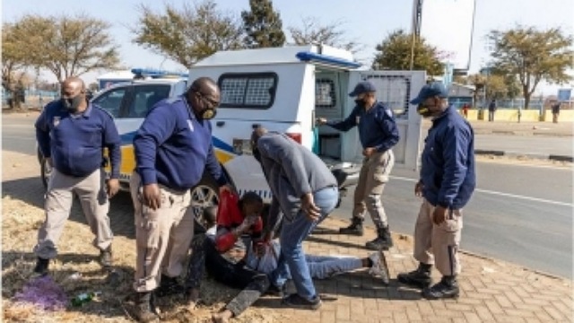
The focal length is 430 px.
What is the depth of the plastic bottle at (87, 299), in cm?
330.5
